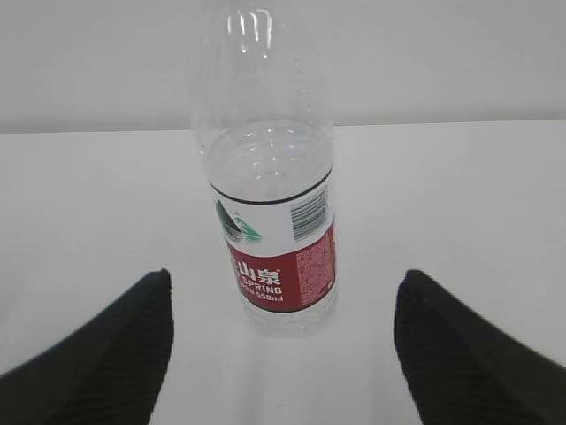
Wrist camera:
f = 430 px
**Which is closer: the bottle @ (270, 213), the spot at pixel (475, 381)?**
The spot at pixel (475, 381)

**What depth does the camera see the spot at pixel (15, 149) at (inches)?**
18.7 in

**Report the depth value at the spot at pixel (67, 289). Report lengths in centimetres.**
32.5 cm

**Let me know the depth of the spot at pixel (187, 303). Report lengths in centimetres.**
30.5 cm

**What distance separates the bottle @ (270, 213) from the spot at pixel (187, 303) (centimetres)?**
14.4 cm

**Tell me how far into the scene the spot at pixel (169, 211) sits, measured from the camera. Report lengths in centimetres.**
37.8 cm

